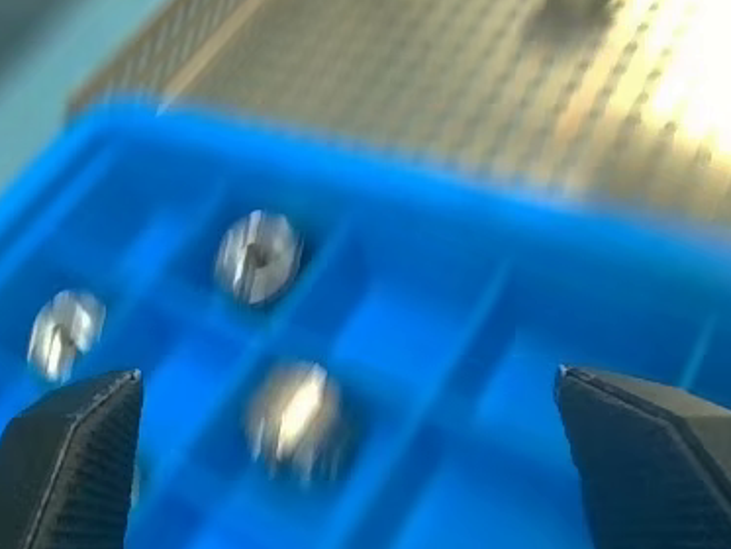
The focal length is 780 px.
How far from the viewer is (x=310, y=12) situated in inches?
15.99

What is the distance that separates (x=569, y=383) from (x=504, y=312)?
131 mm

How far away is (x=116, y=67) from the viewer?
1.257 feet

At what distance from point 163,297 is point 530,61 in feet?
0.620

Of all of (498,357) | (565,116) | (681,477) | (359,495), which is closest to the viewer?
(681,477)

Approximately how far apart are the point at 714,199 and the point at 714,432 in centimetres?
21.9

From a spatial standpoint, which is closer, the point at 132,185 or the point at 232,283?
the point at 232,283

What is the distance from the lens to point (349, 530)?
0.193 m

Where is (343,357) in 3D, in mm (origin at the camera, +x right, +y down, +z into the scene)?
(-7, 27, 248)

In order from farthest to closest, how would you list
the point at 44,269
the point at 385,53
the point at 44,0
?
the point at 44,0 > the point at 385,53 > the point at 44,269

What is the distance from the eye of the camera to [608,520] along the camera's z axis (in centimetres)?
9.3

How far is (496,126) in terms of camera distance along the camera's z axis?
0.322 metres

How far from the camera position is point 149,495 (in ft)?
0.686

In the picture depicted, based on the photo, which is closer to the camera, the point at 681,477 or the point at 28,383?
the point at 681,477

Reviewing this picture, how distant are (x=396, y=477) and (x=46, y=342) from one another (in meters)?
0.138

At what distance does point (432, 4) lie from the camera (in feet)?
1.265

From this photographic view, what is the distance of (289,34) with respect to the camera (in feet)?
1.307

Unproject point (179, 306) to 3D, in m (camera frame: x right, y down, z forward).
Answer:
(-0.064, 0.011, 0.260)

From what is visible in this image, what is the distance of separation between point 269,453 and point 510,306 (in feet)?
0.280

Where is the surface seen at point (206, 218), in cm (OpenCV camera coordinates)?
(-5.8, -2.0, 27.8)

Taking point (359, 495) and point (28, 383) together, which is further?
point (28, 383)

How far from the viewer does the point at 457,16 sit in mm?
375

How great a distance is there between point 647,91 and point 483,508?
0.627 feet
